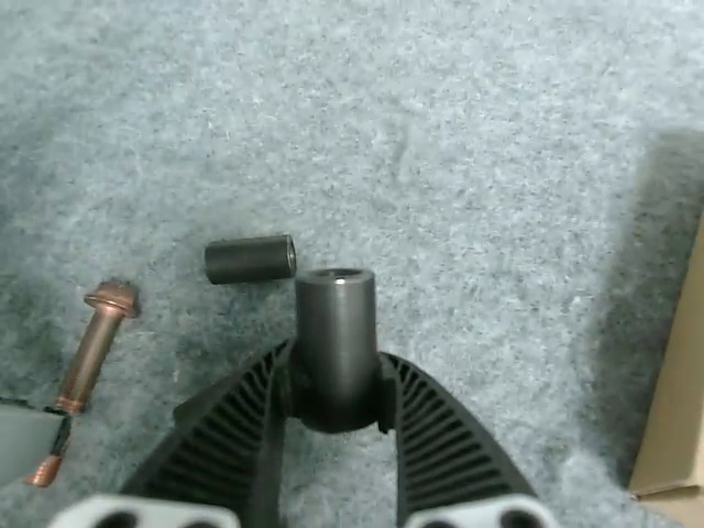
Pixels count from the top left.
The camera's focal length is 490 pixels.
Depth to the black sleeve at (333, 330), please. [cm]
Its depth is about 10.3 centimeters.

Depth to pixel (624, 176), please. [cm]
Its depth is about 22.4 centimeters.

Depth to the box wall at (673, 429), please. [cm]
Its depth is about 14.7 centimeters.

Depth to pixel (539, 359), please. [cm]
Its depth is about 18.3 centimeters.

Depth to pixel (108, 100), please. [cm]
Its depth is about 25.7 centimeters.

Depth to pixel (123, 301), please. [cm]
Its depth is about 19.0 centimeters.

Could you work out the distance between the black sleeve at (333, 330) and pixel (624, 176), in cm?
Around 18.1 centimeters.

